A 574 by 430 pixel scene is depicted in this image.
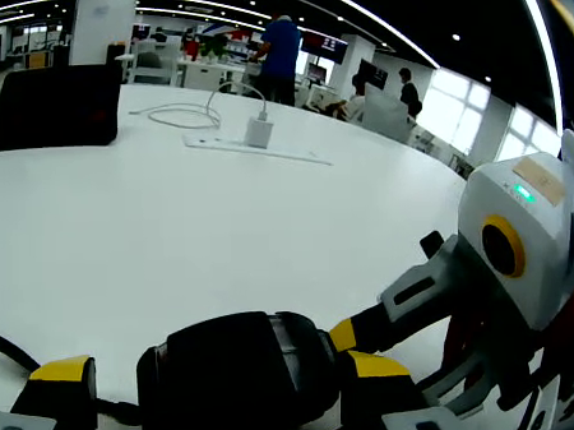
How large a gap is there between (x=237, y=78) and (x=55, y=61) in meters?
4.200

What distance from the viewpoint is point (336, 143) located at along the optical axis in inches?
29.63

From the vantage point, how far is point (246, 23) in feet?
17.180

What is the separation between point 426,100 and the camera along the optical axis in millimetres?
5480

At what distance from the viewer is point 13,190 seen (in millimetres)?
184

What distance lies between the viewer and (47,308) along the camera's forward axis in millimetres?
120

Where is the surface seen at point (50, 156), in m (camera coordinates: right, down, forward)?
(-0.317, -0.088, 0.261)

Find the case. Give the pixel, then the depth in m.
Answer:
[235, 378], 0.065 m

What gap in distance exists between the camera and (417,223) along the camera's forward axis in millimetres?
458

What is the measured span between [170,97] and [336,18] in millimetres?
6435

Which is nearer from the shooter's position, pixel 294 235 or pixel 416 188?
pixel 294 235

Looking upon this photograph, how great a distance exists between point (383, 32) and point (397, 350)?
6.637m

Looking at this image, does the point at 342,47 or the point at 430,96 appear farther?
the point at 430,96

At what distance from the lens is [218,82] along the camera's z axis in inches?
117.53

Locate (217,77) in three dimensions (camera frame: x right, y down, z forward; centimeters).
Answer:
(-77.4, -169.8, 294.0)

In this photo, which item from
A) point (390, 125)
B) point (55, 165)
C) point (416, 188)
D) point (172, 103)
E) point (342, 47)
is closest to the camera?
point (55, 165)

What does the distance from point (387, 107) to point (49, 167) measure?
1700 millimetres

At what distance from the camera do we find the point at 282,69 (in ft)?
9.188
